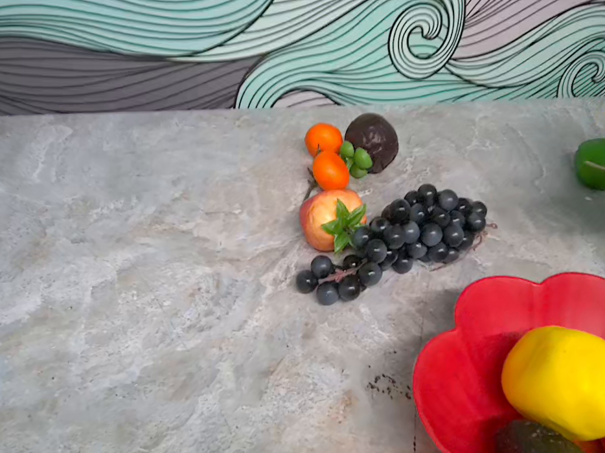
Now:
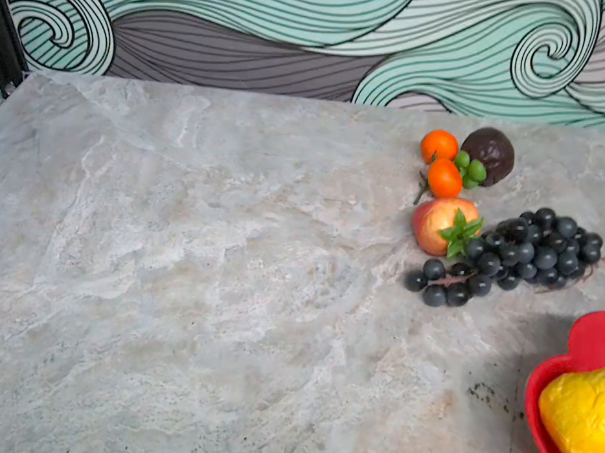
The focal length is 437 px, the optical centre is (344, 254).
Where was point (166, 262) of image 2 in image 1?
[20, 314]
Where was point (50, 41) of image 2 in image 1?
out of view
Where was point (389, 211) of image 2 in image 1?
[277, 214]
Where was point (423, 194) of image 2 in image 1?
[312, 190]
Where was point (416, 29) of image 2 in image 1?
[287, 25]
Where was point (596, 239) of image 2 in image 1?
[480, 207]
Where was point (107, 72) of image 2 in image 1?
out of view
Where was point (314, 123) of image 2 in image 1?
[193, 135]
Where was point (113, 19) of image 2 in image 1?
out of view
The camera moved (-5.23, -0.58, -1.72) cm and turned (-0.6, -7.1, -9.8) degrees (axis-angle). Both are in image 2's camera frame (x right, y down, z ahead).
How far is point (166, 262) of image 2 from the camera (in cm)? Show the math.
In image 1: (20, 314)
Lens distortion: small
Without the rotation = (20, 314) rotated by (0.6, 7.1, 9.8) degrees = (93, 258)
Parallax in x = 93 - 166 = -73 px
Pixels from centre = 93 - 344 = -251 px
Depth = (focal length * move right - pixels from centre * move ahead) / parallax = (437 * (-5.23) - (-251) * (-1.72)) / (-73) = (-2285.51 - 431.72) / (-73) = -2717.23 / (-73) = 37.2 cm
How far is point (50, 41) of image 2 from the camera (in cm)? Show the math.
In image 1: out of view, so can't triangulate
Depth ≈ 56.3 cm
